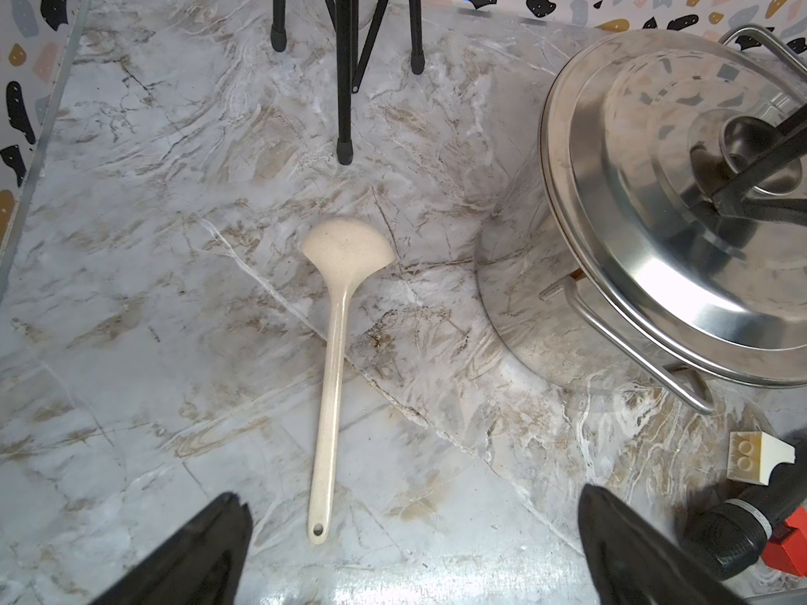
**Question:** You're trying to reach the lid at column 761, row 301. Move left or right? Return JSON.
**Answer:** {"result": "right"}

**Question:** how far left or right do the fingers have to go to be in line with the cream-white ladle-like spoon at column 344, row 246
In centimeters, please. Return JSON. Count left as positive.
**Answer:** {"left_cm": 6.0}

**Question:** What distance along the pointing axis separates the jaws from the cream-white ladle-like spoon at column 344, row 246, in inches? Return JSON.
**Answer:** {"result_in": 8.8}

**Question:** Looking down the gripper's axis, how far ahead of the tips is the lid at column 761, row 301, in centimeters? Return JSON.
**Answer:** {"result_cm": 11.9}

